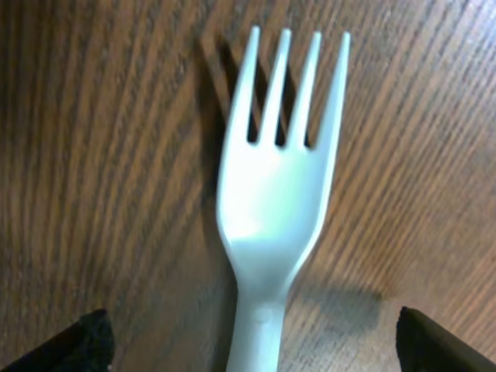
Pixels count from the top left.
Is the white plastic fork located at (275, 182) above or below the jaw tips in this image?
Above

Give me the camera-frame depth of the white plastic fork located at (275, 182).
Approximately 0.079 meters

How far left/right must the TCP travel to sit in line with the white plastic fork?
Right: 0.007 meters

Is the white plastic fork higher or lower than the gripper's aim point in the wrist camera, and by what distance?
Up: 0.041 meters

